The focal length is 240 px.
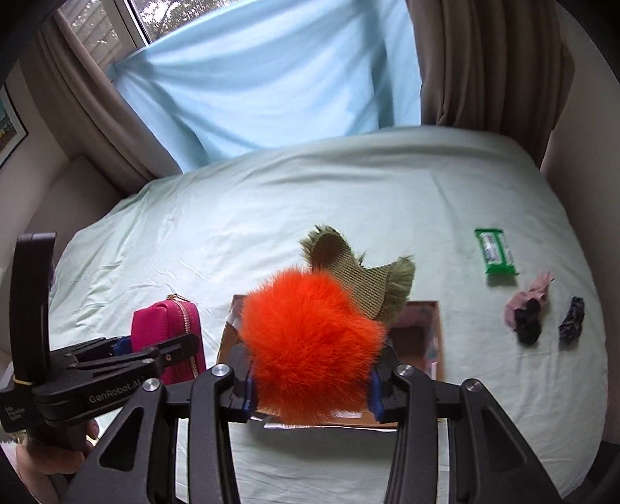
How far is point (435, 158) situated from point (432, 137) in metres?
0.070

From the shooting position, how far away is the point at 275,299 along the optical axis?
0.319 ft

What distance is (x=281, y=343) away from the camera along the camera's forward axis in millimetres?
84

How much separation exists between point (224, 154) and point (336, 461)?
121.7cm

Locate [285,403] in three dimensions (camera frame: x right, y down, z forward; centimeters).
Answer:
(-1.0, 5.2, 7.8)

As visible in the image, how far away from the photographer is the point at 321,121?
0.833m

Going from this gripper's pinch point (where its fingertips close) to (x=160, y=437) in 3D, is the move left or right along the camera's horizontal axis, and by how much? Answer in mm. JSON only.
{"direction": "left", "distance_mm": 46}

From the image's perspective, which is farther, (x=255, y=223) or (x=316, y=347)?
(x=255, y=223)

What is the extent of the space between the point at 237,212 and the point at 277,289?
1.875 feet

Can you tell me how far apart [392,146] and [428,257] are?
330mm

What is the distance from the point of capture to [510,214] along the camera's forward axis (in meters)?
0.396

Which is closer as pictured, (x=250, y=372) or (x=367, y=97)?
(x=250, y=372)

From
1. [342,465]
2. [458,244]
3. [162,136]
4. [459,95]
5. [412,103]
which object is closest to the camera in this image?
[342,465]

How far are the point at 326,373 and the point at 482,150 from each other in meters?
0.710

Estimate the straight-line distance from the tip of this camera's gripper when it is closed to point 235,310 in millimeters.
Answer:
268

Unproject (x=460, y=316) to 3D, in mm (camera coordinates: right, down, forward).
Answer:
(255, 88, 342)

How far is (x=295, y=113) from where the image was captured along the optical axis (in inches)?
31.71

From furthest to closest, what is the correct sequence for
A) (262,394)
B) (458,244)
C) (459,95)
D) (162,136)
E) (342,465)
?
1. (162,136)
2. (459,95)
3. (458,244)
4. (342,465)
5. (262,394)

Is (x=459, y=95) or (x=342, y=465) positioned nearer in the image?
(x=342, y=465)

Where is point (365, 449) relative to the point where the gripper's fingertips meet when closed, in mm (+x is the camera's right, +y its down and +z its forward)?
(82, 244, 145)

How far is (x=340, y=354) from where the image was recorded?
0.264ft

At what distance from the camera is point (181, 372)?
15.8 cm

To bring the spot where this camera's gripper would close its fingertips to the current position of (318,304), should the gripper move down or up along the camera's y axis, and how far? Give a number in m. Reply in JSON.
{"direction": "up", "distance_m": 0.021}

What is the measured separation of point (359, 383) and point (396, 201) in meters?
0.495

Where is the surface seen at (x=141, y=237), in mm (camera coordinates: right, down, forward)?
(-641, -105, 735)

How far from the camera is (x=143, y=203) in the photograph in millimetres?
840

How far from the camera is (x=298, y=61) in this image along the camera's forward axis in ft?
2.005
